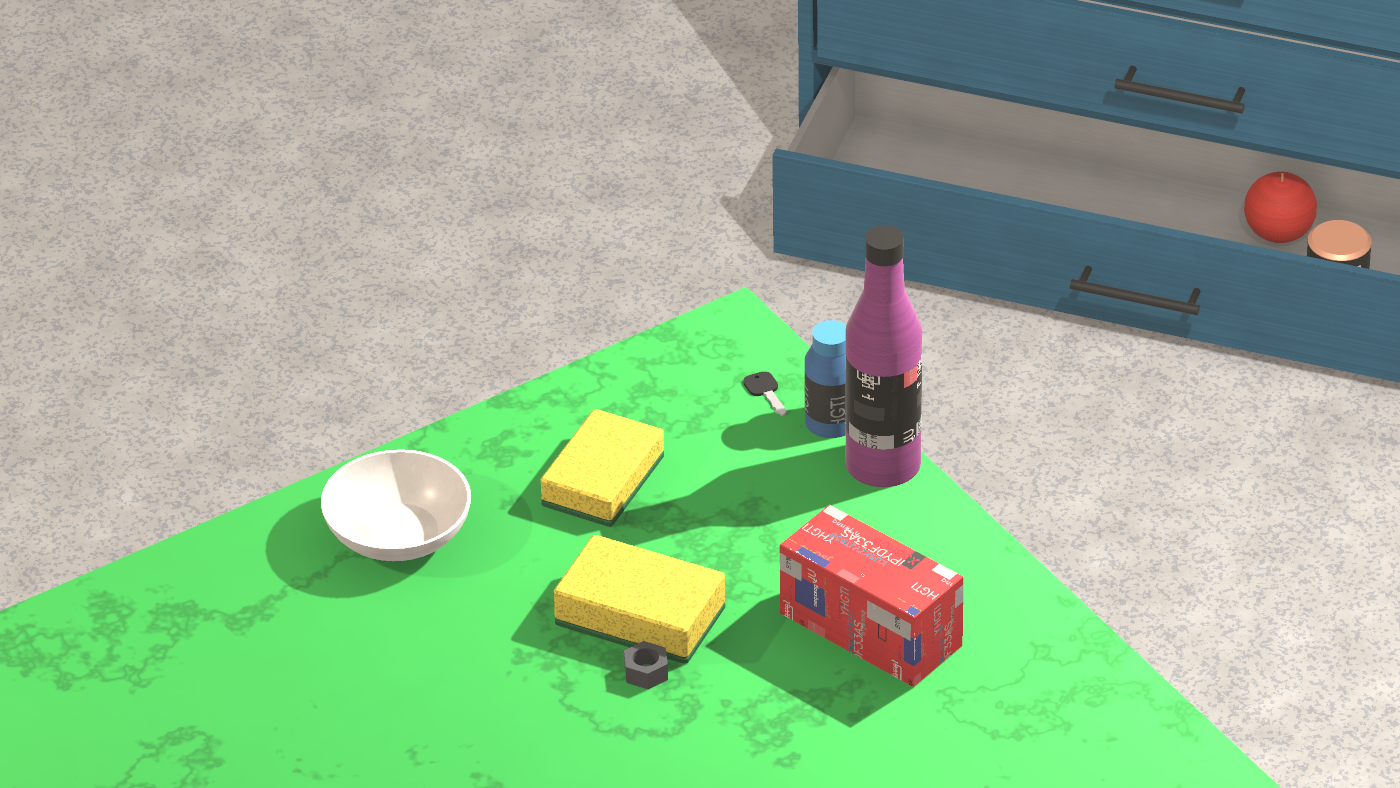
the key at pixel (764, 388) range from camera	4.92 m
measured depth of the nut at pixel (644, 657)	4.68 m
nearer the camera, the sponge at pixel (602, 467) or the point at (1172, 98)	the sponge at pixel (602, 467)
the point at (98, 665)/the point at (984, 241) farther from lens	the point at (984, 241)
